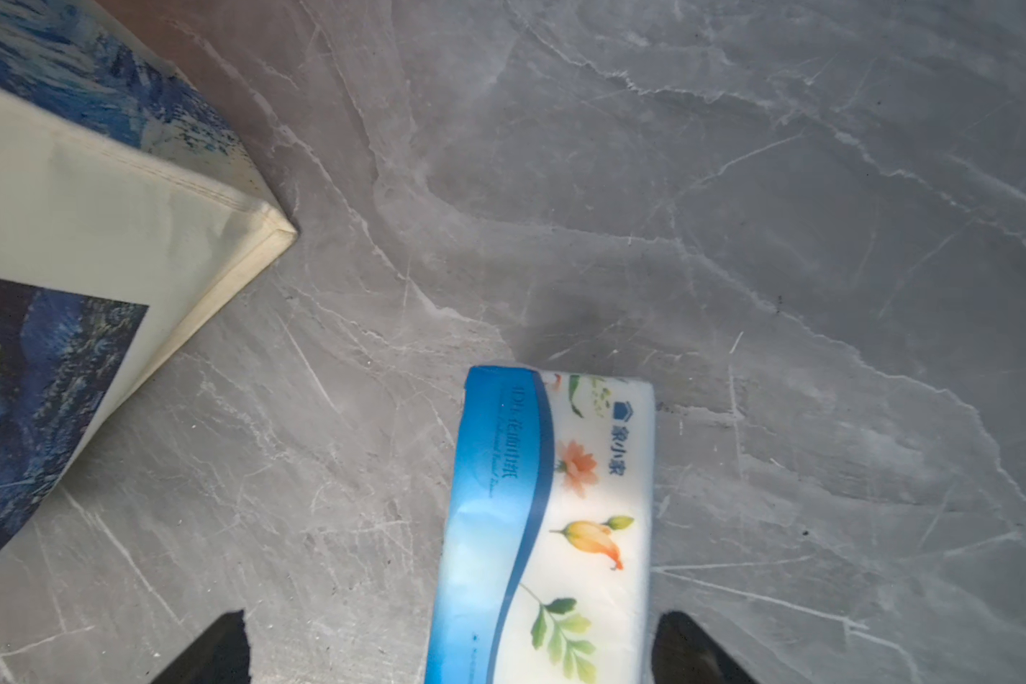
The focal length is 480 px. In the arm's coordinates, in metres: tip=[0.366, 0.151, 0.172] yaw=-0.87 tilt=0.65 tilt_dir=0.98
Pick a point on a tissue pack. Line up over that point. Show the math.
Tissue pack: at (536, 659)
Spot straight below the gripper: (497, 561)
Gap right in the image ≈ 0.013 m
Gap up in the image ≈ -0.028 m
Image right, in the arm's axes = (cos(yaw), sin(yaw)) = (cos(-0.87), sin(-0.87)) = (0.645, -0.764)
Image up, in the arm's axes = (-sin(yaw), cos(yaw)) = (0.764, 0.645)
Move = gap right * image right + gap up * image up = 0.013 * (0.645, -0.764) + (-0.028) * (0.764, 0.645) = (-0.013, -0.028) m
Goal = tip + move = (0.366, 0.151) + (-0.013, -0.028) = (0.353, 0.123) m
Distance to move = sqrt((-0.013)^2 + (-0.028)^2) = 0.031 m
Lined up before moving (within 0.02 m)? 0.031 >= 0.02, so no
